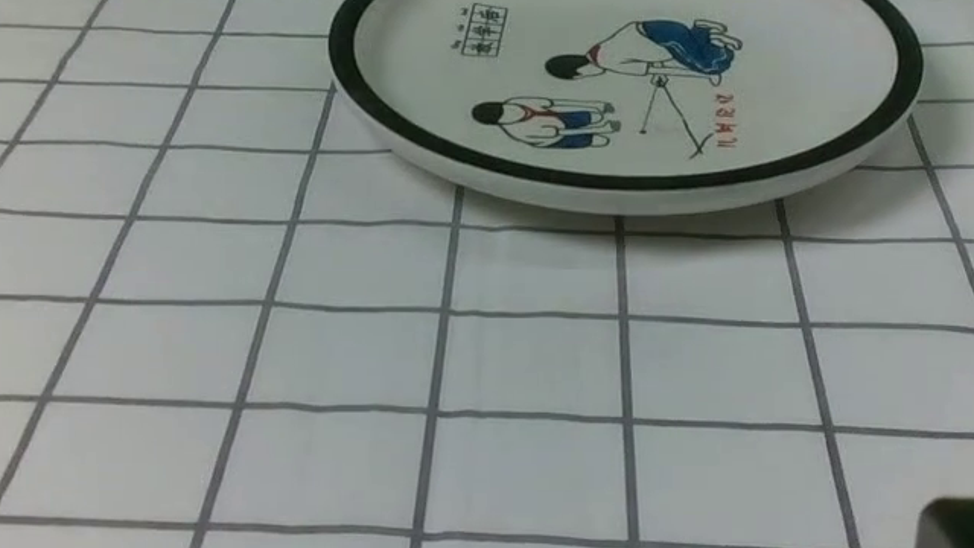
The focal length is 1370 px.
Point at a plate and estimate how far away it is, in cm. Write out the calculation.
Position in the image: (614, 69)
Edges: (332, 67), (921, 67)
Size in the image = 921 - 332 = 589 px
True size ≈ 18.3 cm
Depth = focal length × true size / size in the image = 1370 × 18.3 / 589 = 42.6 cm
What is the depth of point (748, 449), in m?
0.323
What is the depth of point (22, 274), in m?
0.378
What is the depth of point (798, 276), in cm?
37.7
